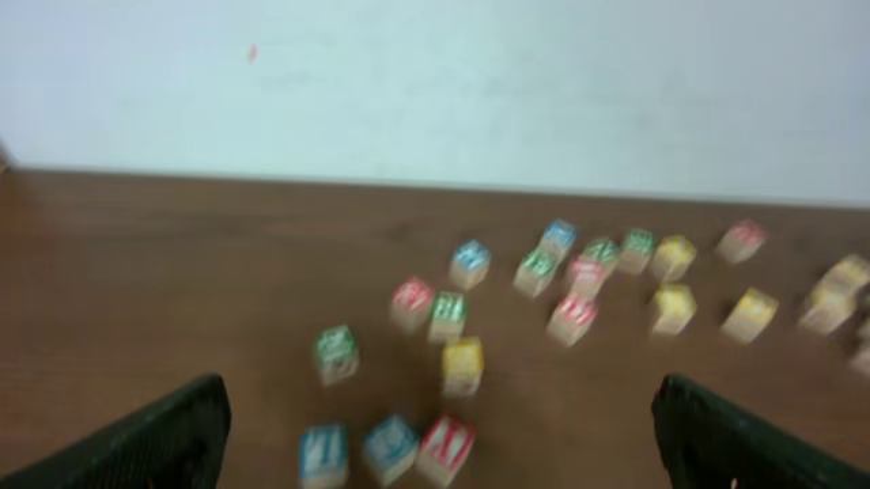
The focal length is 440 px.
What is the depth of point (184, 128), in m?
0.558
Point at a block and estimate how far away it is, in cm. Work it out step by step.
Pixel: (449, 442)
Opposite edges: (425, 437), (463, 463)
Size in pixels = √((463 - 425)² + (463 - 437)²) = 46 px
Real size ≈ 3.3 cm
Distance from the camera = focal length · real size / size in pixels = 440 · 3.3 / 46 = 31.6 cm
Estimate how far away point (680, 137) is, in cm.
57.0
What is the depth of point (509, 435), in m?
0.368
